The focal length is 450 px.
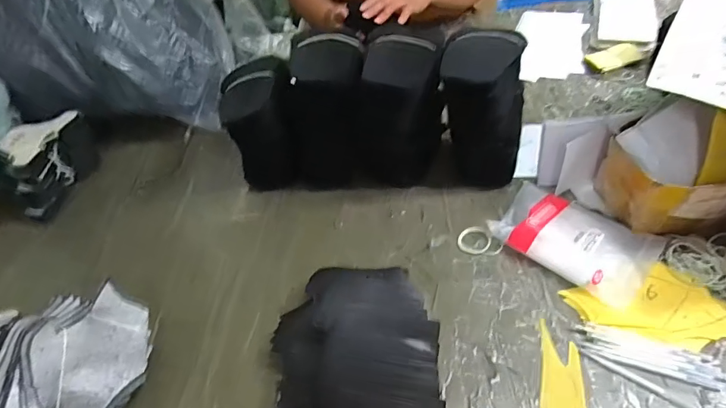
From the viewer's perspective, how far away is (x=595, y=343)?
0.45 m

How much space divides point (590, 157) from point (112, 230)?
65.7cm

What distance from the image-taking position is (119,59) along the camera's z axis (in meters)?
0.68

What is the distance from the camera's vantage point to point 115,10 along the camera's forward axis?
687mm

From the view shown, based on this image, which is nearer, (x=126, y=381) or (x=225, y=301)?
(x=126, y=381)

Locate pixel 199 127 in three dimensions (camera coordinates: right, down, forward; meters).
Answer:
(-0.282, -0.132, 0.782)

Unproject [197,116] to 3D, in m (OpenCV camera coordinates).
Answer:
(-0.281, -0.148, 0.772)

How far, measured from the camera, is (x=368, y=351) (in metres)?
0.41

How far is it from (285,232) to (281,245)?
0.079 ft

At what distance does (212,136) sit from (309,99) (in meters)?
0.27

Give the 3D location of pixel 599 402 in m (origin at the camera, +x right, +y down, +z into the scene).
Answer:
(0.216, 0.181, 0.414)

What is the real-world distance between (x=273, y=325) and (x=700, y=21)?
615 mm

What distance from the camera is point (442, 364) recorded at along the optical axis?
0.45 meters

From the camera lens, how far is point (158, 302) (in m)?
0.54

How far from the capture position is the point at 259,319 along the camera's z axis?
0.51 m

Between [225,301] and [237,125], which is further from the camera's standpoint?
[237,125]

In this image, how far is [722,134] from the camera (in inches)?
18.92

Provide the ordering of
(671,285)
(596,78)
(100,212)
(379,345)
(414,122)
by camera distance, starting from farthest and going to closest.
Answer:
(596,78)
(100,212)
(414,122)
(671,285)
(379,345)

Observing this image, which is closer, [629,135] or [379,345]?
[379,345]

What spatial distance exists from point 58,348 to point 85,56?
46.8 cm

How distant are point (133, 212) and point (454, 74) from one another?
1.613 ft

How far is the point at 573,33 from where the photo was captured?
931mm

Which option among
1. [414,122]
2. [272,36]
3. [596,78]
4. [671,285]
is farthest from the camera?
[272,36]
